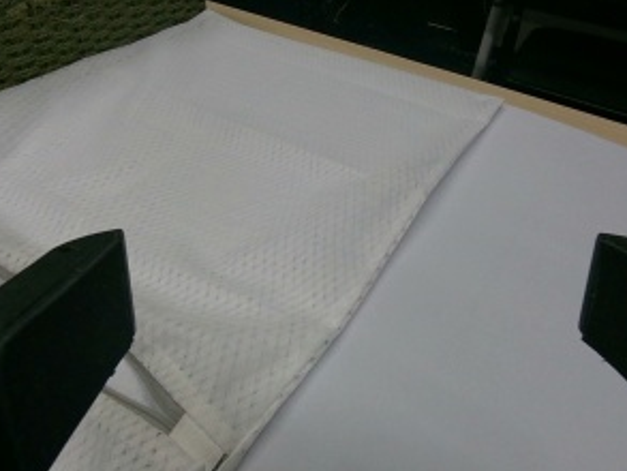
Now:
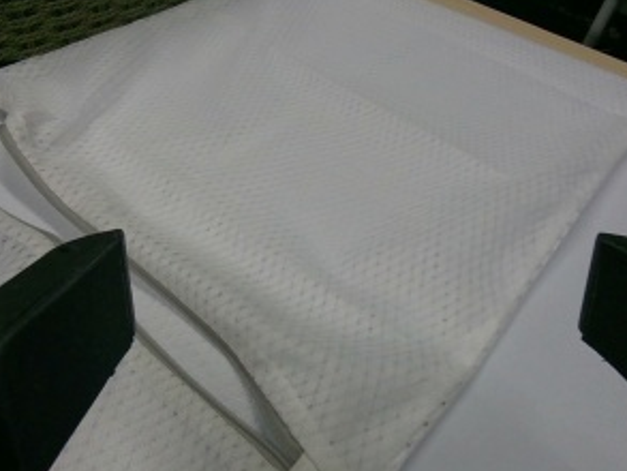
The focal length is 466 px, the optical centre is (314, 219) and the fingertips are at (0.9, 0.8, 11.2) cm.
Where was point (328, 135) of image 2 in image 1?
[212, 160]
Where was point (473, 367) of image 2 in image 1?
[339, 327]
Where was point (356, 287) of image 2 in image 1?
[236, 278]
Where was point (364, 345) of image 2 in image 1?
[241, 321]
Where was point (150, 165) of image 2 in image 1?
[45, 201]
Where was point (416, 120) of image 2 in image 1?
[291, 140]
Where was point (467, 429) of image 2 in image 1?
[333, 376]
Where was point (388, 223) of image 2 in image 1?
[265, 224]
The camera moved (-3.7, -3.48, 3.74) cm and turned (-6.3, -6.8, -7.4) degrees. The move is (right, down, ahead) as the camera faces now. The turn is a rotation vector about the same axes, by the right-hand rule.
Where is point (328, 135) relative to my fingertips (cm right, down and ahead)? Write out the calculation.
Match in image 1: (212, 160)
Lens distortion: small
With the camera's turn undone = (212, 160) rotated by (6.3, 6.8, 7.4) degrees = (279, 99)
Parallax in x = 279 - 328 = -49 px
Pixels from centre = 279 - 314 = -35 px
Depth = (focal length * move right - pixels from centre * move ahead) / parallax = (466 * (-3.7) - (-35) * 3.74) / (-49) = (-1724.2 - (-130.9)) / (-49) = -1593.3 / (-49) = 32.5 cm
Right of the camera = (x - centre x) * depth / focal length = (328 - 314) * 32.5 / 466 = 1.0 cm
Down from the camera = (y - centre y) * depth / focal length = (135 - 219) * 32.5 / 466 = -5.9 cm
From the fingertips = (right, down, depth) - fingertips = (1.0, -5.9, 32.5) - (0.9, 0.8, 11.2) = (0.1, -6.7, 21.3) cm
Between the fingers? no
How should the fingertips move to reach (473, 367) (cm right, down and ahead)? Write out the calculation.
Match in image 1: (339, 327)
Lens distortion: small
With the camera's turn undone = (339, 327) rotated by (6.3, 6.8, 7.4) degrees = (383, 281)
Parallax in x = 383 - 473 = -90 px
Pixels from centre = 383 - 314 = 69 px
Depth = (focal length * move right - pixels from centre * move ahead) / parallax = (466 * (-3.7) - 69 * 3.74) / (-90) = (-1724.2 - 258.06) / (-90) = -1982.26 / (-90) = 22.0 cm
Right of the camera = (x - centre x) * depth / focal length = (473 - 314) * 22.0 / 466 = 7.5 cm
Down from the camera = (y - centre y) * depth / focal length = (367 - 219) * 22.0 / 466 = 7.0 cm
From the fingertips = (right, down, depth) - fingertips = (7.5, 7.0, 22.0) - (0.9, 0.8, 11.2) = (6.6, 6.2, 10.8) cm
Between the fingers? no
